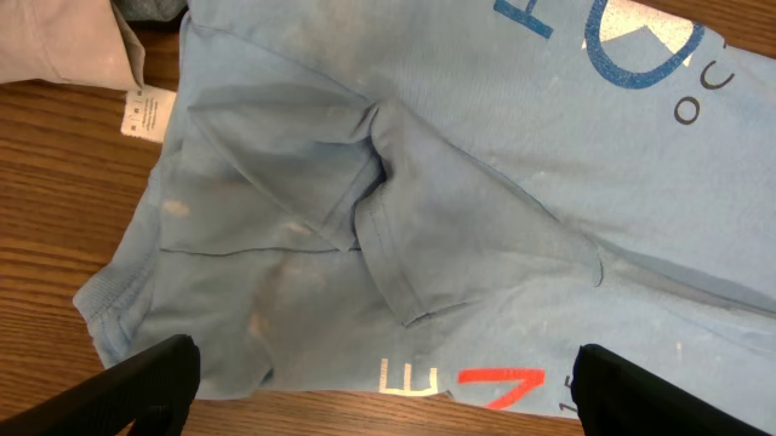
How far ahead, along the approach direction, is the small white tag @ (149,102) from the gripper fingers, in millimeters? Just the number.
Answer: 132
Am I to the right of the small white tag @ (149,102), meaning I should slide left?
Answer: yes
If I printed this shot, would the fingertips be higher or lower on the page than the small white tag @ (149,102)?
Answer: lower
